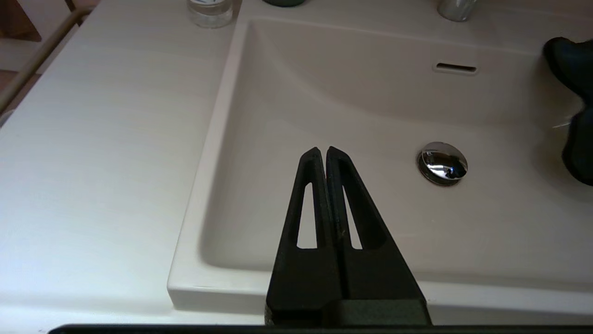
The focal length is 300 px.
<question>Depth estimate for the chrome drain plug, please. A rough figure will do.</question>
<answer>43 centimeters</answer>
<question>To pick up the chrome drain plug, how wide is it across? A rough figure will do.</question>
<answer>7 centimeters</answer>
<question>What's the camera's distance to the sink basin? A rough figure will do.</question>
<answer>45 centimeters</answer>
<question>Could you tell me how far apart the chrome drain plug @ column 441, row 160 and the sink basin @ column 373, row 92 really are? A rough figure will do.</question>
<answer>14 centimeters</answer>
